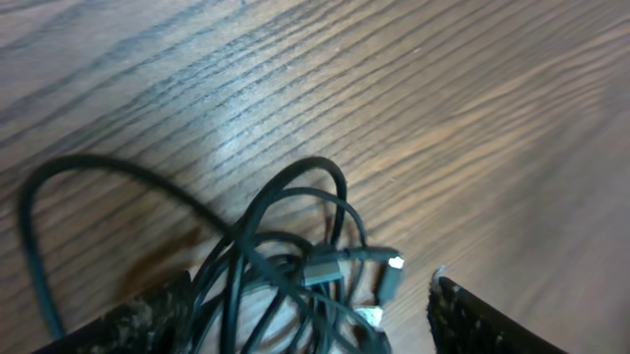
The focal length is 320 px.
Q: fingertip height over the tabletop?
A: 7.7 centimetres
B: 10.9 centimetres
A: A
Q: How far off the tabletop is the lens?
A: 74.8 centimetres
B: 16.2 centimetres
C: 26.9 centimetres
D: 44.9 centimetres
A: B
